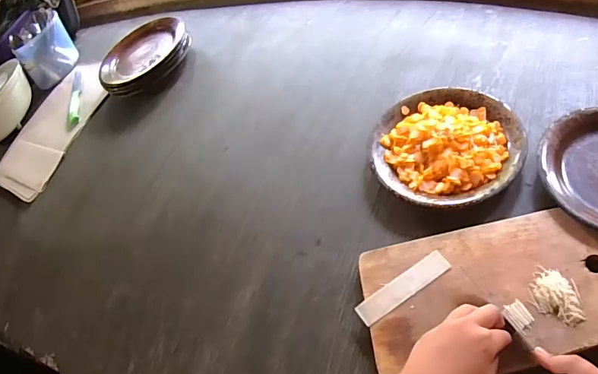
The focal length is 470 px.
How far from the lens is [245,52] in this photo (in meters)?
0.837

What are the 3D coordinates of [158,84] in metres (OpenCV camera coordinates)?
(-0.264, -0.183, 0.820)

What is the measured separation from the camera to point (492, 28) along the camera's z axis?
685mm

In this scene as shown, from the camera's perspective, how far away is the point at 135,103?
2.702 ft

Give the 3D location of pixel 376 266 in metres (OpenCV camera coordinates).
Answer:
(0.079, 0.082, 0.478)

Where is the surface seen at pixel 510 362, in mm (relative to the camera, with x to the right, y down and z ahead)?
(188, 163, 379)

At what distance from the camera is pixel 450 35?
70.1 centimetres

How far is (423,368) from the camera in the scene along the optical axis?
1.067ft

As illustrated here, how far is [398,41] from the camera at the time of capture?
2.390 feet

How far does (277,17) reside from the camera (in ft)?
2.912

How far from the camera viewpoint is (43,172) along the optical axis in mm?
827

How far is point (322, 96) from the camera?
69.3 cm
